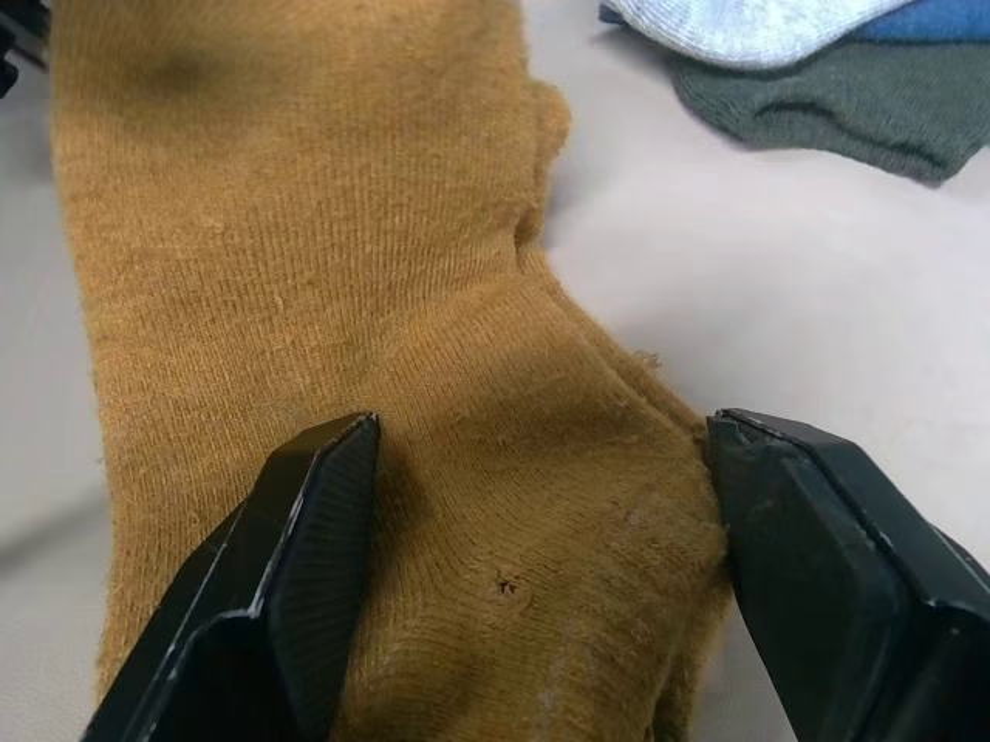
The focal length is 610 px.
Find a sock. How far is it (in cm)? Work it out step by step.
Pixel: (303, 189)
Endpoints: (98, 393), (617, 349)
Span in pixels = √((617 − 98)² + (393 − 349)²) = 521 px
Actual span ≈ 8.7 cm
Depth = focal length × actual span / span in pixels = 610 × 8.7 / 521 = 10.2 cm
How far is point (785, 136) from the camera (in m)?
0.167
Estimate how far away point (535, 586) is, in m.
0.082
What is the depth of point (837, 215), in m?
0.149
